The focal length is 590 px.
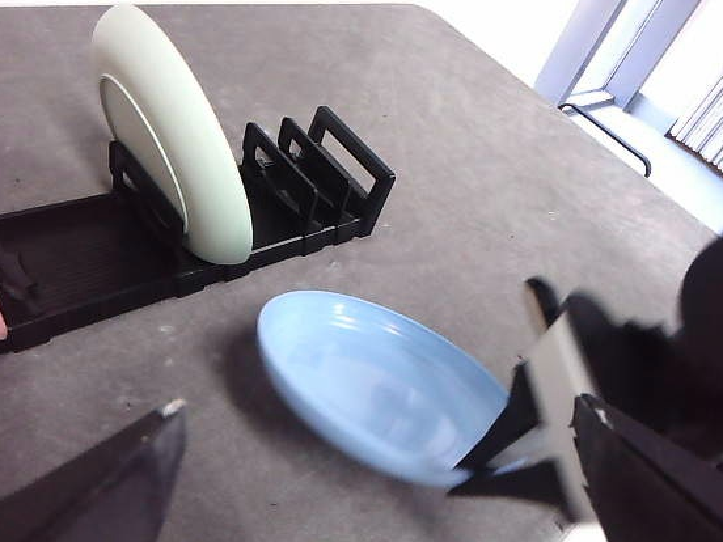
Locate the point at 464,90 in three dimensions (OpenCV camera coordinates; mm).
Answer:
(165, -290, 953)

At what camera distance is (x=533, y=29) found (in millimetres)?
1541

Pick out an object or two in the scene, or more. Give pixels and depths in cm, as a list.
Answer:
- blue plate (371, 377): 45.2 cm
- pale green plate (176, 130): 36.9 cm
- rack (84, 253): 48.3 cm

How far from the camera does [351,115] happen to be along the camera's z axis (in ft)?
2.574

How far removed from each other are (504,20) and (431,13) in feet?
1.205

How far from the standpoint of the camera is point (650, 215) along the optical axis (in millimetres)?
865

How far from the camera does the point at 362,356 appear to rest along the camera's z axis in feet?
1.523

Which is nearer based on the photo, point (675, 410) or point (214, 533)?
point (675, 410)

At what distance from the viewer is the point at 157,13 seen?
2.626 ft

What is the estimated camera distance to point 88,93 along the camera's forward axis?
0.636m

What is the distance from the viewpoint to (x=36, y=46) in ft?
2.173

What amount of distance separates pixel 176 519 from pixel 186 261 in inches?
7.70

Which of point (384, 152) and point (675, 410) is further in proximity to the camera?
point (384, 152)

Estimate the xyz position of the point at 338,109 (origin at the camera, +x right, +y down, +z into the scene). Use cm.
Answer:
(-3.0, -21.3, 78.5)

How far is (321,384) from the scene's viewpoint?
42.9cm

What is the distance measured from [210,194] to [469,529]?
295mm

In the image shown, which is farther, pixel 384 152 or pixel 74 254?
pixel 384 152

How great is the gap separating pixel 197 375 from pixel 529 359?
10.13 inches
